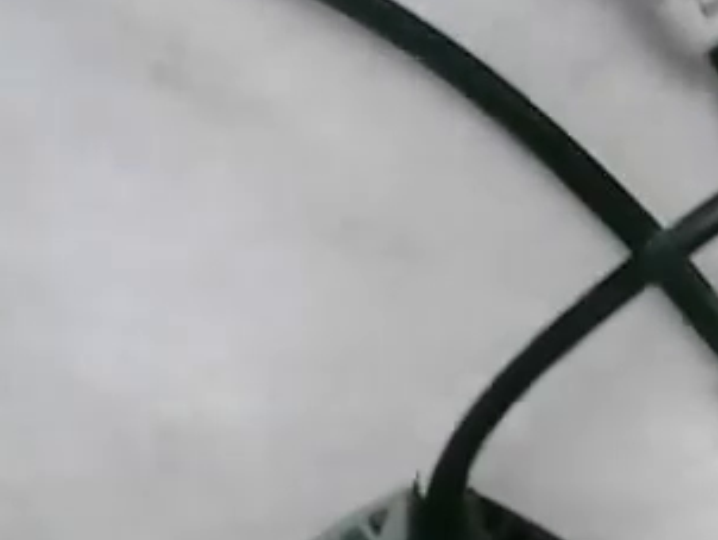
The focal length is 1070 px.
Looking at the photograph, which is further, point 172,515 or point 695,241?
point 172,515

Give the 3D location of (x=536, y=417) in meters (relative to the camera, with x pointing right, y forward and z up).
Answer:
(0.024, 0.142, -0.020)

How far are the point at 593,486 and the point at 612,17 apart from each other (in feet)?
0.21

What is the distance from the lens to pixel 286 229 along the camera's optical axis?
0.14 metres

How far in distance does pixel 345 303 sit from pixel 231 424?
0.96 inches

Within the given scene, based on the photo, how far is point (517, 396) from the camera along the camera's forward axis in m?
0.14

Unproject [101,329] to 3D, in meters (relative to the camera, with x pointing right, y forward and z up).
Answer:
(-0.033, 0.146, -0.008)

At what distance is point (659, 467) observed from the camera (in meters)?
0.14

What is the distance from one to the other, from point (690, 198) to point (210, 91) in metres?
0.06

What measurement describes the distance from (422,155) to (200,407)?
4.7 centimetres

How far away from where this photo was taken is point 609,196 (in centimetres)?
12.8

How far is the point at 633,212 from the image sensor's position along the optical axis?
12.8 centimetres

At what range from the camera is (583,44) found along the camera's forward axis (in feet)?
0.41

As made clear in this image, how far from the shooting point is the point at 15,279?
0.14 meters

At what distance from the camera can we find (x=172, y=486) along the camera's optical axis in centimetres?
15.3

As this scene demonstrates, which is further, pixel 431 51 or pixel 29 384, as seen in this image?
pixel 29 384
